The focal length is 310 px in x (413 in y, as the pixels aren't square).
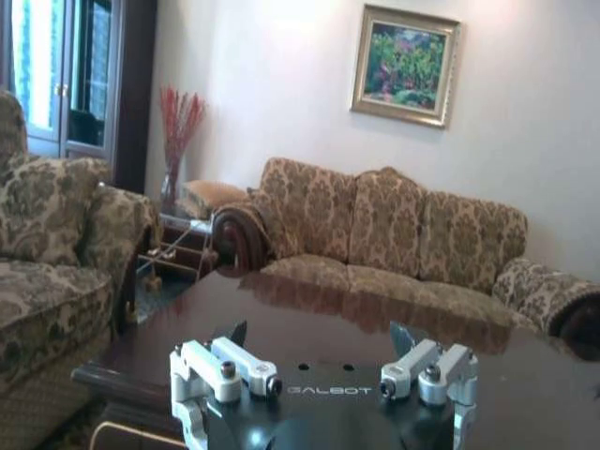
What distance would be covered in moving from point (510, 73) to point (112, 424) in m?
3.067

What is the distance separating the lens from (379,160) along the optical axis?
262.0 centimetres

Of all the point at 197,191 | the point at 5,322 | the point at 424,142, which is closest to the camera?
the point at 5,322

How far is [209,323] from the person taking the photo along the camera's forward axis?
81.8 centimetres

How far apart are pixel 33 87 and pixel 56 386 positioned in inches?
94.08

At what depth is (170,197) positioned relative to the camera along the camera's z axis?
8.498 feet

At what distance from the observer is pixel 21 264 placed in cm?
107.9

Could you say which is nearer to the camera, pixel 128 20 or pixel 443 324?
pixel 443 324

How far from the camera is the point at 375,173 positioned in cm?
243.5

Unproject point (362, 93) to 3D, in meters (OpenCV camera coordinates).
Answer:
(0.498, -0.852, 2.592)

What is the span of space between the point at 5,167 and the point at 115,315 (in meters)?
0.668

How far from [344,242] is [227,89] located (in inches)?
57.36

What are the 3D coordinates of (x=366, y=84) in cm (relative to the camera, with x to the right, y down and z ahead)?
(52.8, -90.3, 258.3)

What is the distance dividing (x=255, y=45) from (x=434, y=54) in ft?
4.970

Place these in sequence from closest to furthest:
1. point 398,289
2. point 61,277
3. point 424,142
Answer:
point 61,277
point 398,289
point 424,142

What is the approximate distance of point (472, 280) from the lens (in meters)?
2.215

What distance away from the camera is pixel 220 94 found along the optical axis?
8.907 feet

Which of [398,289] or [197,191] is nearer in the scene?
[398,289]

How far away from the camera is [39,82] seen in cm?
248.9

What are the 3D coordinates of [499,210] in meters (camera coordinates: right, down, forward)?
(1.460, -0.092, 2.266)

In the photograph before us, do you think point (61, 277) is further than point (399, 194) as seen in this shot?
No

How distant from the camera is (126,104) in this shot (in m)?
2.461

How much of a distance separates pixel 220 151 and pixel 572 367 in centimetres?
253.5
